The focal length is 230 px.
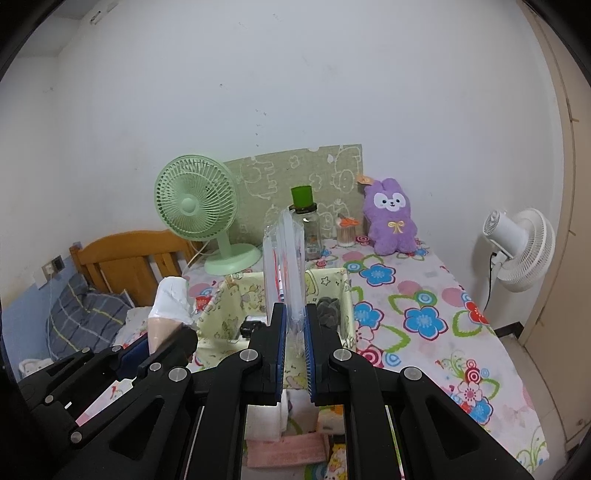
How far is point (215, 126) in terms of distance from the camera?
1.921 feet

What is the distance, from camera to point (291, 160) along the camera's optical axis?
619 mm

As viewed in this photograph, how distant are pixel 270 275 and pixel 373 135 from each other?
589mm

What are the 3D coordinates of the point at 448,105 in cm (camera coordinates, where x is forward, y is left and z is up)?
(47.1, -48.1, 46.0)

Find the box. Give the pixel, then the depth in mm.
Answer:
(218, 314), 309 mm

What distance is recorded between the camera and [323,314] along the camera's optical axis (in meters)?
0.304

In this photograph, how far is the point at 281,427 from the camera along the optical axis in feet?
0.637

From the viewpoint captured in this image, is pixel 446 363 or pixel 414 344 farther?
pixel 414 344

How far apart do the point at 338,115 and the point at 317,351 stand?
64.1 cm

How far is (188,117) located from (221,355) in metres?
0.691

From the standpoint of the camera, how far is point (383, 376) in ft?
0.222

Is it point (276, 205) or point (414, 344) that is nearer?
point (414, 344)

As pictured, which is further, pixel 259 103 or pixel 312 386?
pixel 259 103

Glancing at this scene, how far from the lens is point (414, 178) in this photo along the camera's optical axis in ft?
1.952

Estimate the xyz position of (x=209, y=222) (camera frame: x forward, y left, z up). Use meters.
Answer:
(0.490, 0.192, 0.071)

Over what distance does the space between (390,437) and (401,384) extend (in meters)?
0.024

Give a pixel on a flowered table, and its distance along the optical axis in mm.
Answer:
(417,295), 386 mm

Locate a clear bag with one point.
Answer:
(286, 259)

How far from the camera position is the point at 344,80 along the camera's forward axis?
49.5 centimetres

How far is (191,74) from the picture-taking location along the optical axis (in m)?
0.503
